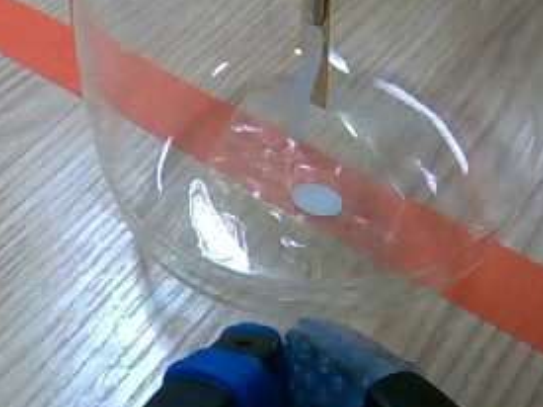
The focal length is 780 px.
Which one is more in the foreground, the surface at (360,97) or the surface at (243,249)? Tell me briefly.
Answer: The surface at (243,249) is the nearer one.
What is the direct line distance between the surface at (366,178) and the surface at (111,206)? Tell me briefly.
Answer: Roughly 6.2 cm.
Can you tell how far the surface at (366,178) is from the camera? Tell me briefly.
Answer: Close to 19.1 cm.
